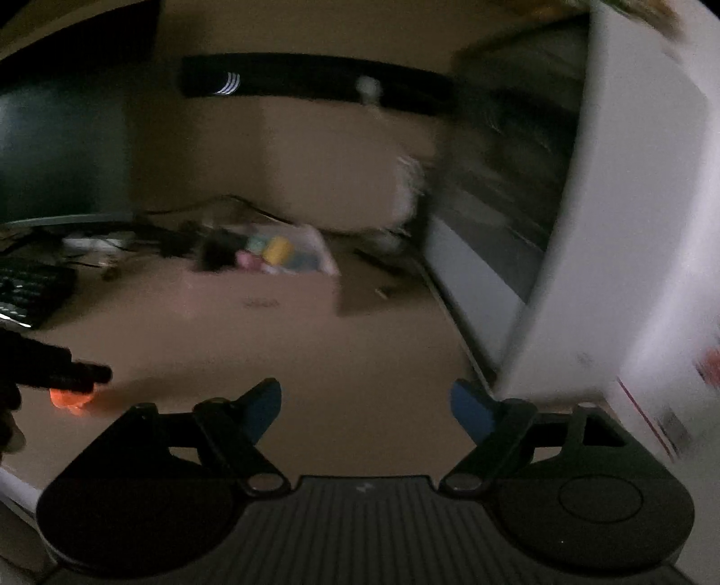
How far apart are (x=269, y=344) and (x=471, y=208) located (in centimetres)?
29.4

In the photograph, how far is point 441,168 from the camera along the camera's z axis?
0.48 metres

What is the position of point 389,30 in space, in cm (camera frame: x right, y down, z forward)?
(3.6, -46.6, 42.7)

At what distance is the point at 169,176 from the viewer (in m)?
0.51

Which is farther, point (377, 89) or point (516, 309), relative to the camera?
point (377, 89)

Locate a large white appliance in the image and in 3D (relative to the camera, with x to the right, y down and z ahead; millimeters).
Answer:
(630, 225), at (218, -67, 211)

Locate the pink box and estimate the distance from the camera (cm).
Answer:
(270, 290), 37.9 cm

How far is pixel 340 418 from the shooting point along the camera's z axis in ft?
1.00

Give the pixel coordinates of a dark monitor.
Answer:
(63, 153)

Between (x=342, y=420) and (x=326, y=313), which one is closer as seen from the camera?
(x=342, y=420)

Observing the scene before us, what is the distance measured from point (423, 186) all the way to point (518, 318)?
36.1 cm

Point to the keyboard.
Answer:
[32, 284]

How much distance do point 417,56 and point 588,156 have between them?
42.1 centimetres

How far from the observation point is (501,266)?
320 millimetres

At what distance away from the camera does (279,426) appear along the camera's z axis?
283 millimetres

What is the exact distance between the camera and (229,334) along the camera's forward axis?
379 mm

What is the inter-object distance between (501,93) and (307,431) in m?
0.41

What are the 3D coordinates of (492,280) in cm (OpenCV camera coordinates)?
(13.0, -2.8, 33.8)

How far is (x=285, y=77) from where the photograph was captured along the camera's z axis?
0.45 m

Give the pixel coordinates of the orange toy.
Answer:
[70, 398]

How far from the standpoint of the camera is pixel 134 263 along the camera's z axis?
507 millimetres

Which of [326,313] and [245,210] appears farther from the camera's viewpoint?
[245,210]
